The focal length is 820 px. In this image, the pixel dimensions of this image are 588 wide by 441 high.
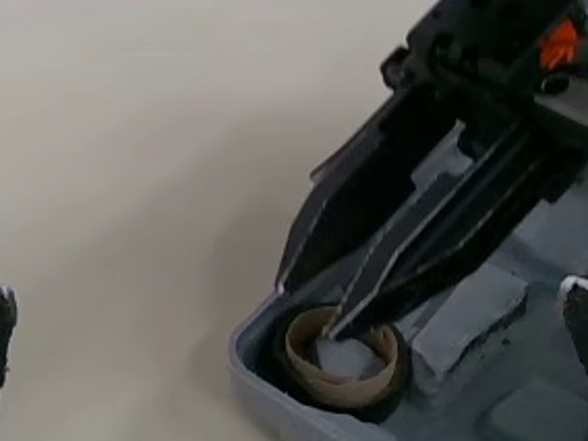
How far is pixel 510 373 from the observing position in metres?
0.249

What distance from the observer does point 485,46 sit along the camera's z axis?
8.28 inches

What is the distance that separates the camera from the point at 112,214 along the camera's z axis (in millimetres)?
299

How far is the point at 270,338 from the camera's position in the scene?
0.243 m

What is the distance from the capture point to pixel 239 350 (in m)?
0.231

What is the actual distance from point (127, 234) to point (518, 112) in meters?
0.145

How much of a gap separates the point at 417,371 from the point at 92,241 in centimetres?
12.3

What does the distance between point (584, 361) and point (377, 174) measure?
14.7cm

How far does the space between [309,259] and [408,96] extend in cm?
5.6

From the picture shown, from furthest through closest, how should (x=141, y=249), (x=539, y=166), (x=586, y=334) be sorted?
(x=141, y=249) → (x=539, y=166) → (x=586, y=334)

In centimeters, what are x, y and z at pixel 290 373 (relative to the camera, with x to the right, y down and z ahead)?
(-0.1, 4.4, 23.6)

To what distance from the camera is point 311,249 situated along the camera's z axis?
0.245 metres

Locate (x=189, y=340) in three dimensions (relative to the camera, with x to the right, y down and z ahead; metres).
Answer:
(-0.033, 0.038, 0.253)

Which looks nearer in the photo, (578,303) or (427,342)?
(578,303)

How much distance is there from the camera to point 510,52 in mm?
205

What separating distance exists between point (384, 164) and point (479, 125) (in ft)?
0.099

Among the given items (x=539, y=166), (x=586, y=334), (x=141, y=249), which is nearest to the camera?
(x=586, y=334)

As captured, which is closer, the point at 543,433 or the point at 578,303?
the point at 578,303

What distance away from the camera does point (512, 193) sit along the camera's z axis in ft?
0.689

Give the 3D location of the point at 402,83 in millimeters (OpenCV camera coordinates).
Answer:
(31, -39, 240)

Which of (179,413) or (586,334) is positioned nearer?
(586,334)

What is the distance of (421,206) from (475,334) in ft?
0.164

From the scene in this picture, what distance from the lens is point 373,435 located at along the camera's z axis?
0.727 feet
